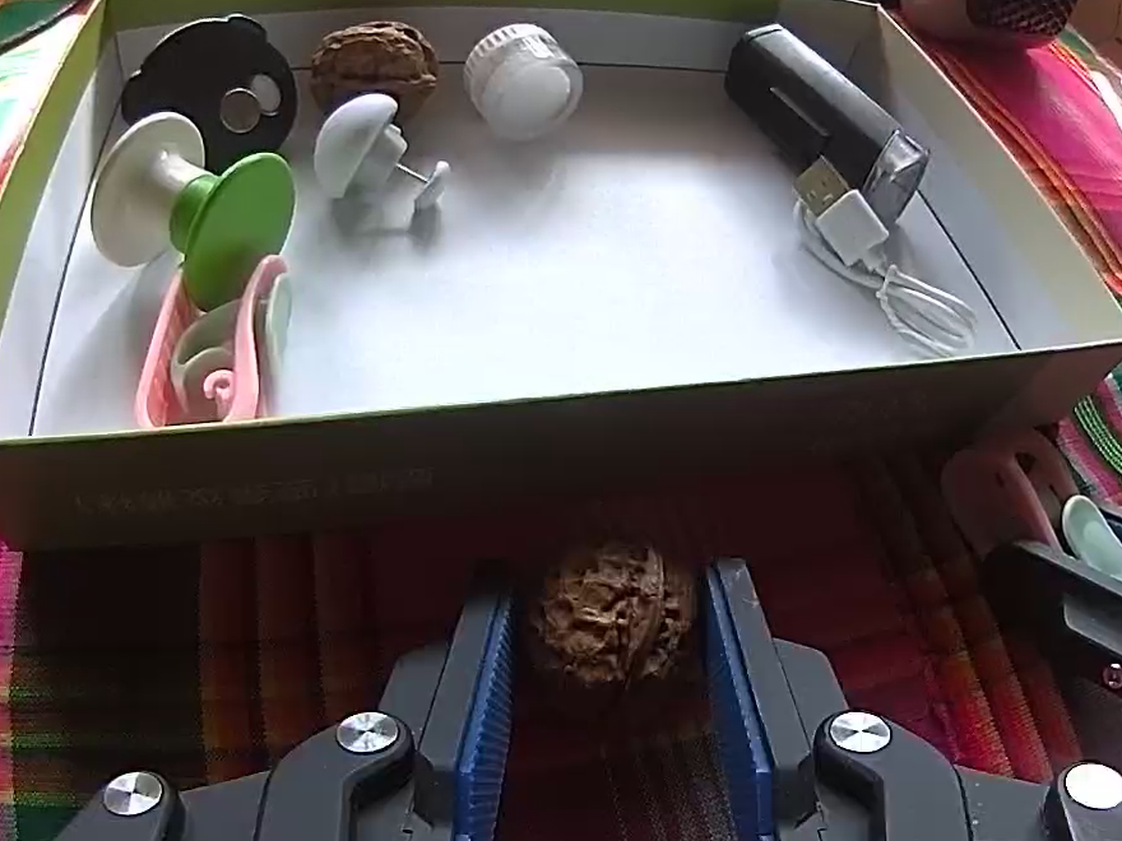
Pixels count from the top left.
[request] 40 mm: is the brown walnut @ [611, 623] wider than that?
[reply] no
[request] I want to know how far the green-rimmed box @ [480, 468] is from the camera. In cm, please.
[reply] 12.2 cm
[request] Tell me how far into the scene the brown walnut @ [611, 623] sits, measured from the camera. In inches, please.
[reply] 4.2 in
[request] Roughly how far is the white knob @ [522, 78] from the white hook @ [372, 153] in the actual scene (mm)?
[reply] 44 mm
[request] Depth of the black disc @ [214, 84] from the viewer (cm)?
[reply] 15.7 cm
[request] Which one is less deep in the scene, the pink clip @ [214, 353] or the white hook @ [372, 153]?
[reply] the pink clip
